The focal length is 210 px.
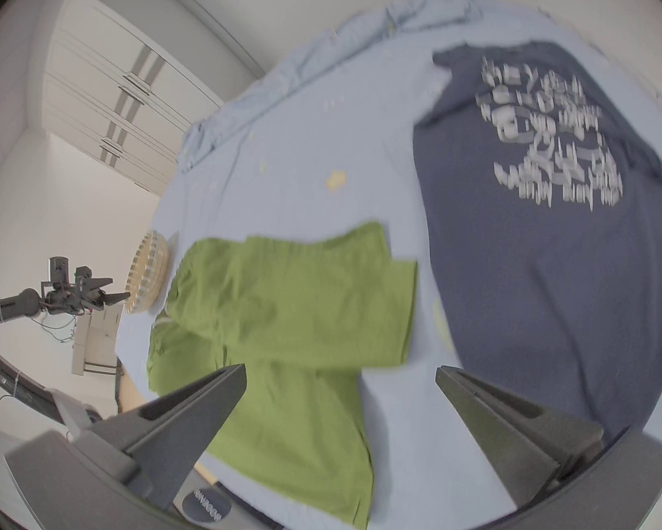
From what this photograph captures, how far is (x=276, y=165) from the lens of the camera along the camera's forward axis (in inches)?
15.11

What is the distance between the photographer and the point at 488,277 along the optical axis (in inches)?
5.64

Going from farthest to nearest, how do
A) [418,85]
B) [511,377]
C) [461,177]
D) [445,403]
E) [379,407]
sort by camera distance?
1. [418,85]
2. [461,177]
3. [379,407]
4. [445,403]
5. [511,377]

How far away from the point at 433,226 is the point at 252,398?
0.914 ft

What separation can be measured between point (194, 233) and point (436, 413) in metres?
0.60

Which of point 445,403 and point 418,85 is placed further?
point 418,85

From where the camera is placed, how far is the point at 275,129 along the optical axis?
1.514 ft

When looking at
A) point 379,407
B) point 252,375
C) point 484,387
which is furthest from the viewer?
point 252,375

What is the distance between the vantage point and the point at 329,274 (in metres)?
0.22

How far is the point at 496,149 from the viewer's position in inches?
6.92

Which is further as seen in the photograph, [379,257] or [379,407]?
[379,257]

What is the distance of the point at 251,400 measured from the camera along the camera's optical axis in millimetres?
219

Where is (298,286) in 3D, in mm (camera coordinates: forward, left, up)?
(232, 36, -24)

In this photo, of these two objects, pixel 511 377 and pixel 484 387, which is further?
pixel 511 377

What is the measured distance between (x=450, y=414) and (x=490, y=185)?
0.21 m

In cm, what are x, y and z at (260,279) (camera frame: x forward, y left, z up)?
(25.2, 8.7, -1.7)

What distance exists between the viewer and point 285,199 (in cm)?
32.5

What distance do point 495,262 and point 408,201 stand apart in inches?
4.30

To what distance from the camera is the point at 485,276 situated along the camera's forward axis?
0.474 ft

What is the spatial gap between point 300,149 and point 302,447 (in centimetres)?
44.2

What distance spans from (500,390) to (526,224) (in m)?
0.16

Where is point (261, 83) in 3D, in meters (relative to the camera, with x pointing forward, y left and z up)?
(0.597, 0.256, 0.656)

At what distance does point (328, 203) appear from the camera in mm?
272
